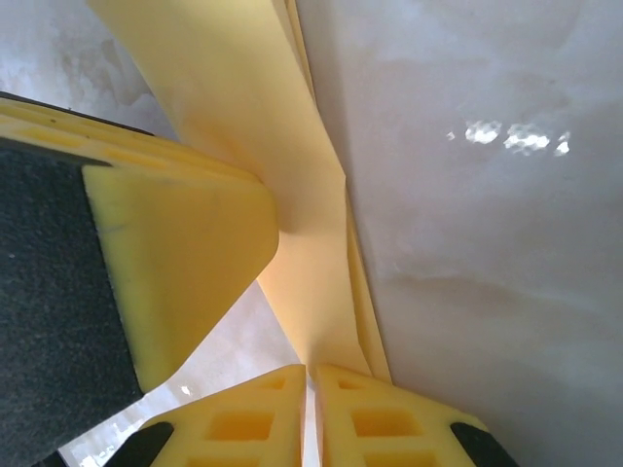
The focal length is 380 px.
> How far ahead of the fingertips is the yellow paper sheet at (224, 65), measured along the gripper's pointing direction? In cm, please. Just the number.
2.6
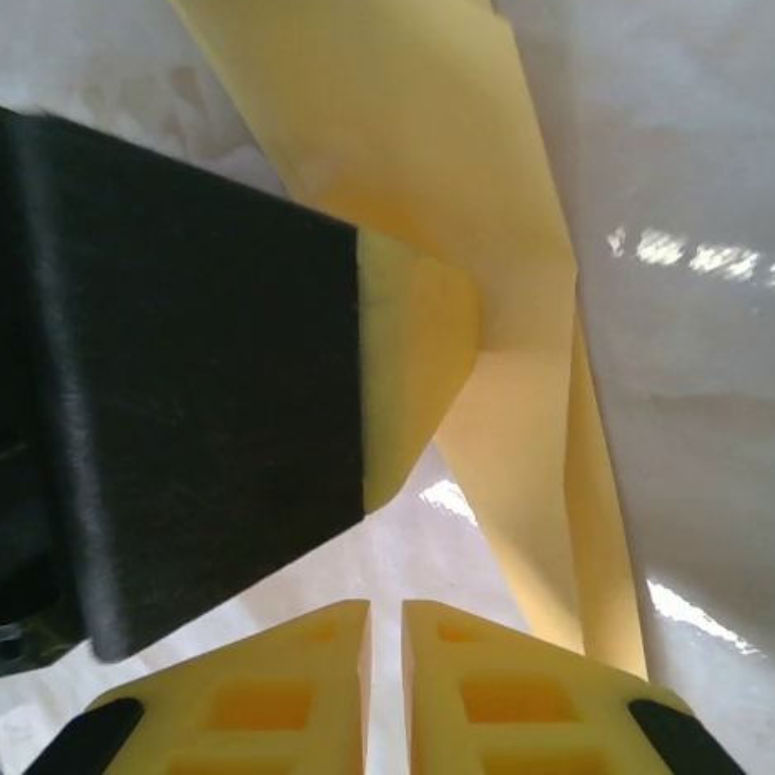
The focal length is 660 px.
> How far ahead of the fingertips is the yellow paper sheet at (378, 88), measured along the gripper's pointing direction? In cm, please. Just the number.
5.9
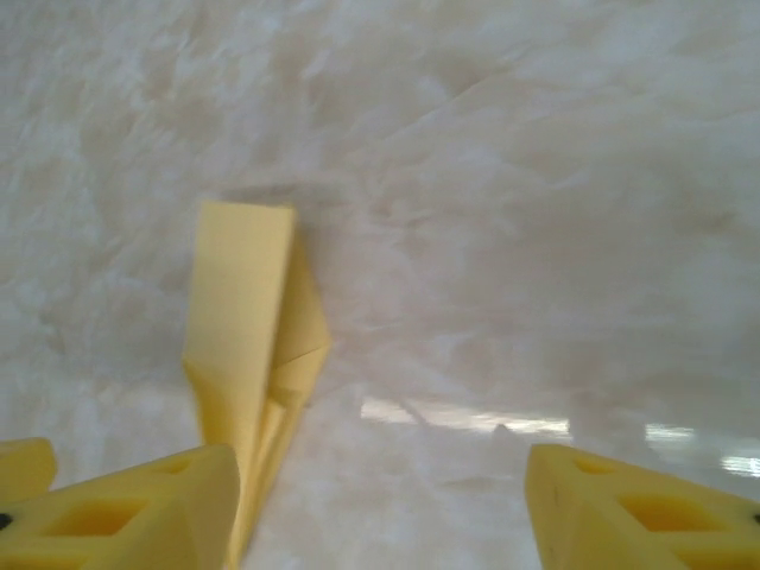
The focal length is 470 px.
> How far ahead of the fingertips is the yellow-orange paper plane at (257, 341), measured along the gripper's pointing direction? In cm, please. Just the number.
12.8
